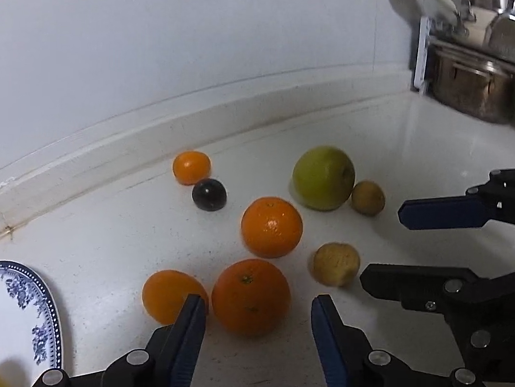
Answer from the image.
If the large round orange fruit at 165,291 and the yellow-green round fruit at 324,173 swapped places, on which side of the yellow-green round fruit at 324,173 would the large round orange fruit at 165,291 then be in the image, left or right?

right

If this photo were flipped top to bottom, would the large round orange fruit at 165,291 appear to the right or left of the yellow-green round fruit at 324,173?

left

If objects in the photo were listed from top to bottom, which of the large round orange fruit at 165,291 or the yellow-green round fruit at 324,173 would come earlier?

the yellow-green round fruit

